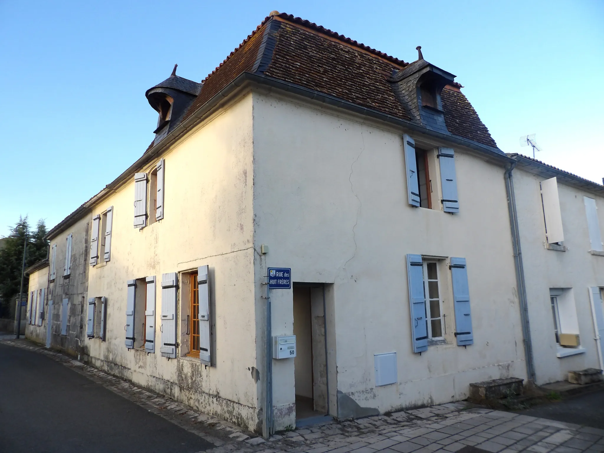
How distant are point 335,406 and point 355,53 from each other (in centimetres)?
685

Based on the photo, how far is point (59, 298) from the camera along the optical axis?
55.3 ft

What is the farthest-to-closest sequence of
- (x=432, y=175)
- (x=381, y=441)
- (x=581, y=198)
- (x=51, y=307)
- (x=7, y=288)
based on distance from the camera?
(x=7, y=288)
(x=51, y=307)
(x=581, y=198)
(x=432, y=175)
(x=381, y=441)

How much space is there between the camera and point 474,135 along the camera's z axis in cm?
967

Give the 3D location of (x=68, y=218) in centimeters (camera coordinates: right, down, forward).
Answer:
(-855, -31, 1562)

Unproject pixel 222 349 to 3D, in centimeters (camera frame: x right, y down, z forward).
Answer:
(-119, 183, 637)

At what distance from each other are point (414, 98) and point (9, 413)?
9.13 meters

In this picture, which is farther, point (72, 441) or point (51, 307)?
point (51, 307)

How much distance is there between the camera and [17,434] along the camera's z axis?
588cm

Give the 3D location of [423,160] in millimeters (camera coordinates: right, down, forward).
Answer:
(2519, -1371, 8844)

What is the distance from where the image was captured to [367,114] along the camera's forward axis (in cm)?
729

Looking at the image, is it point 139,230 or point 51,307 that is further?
point 51,307

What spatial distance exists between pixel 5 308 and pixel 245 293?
33735mm

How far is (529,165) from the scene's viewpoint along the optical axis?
407 inches

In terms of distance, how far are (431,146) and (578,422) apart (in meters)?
5.37

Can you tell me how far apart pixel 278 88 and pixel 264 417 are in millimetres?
4555

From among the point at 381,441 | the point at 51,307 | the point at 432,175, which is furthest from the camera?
the point at 51,307

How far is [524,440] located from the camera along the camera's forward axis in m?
5.59

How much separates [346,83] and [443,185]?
8.98 ft

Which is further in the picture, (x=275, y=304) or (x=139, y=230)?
(x=139, y=230)

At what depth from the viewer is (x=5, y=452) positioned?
16.9ft

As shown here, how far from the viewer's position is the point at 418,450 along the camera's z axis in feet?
16.6

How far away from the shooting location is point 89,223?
14.0 m
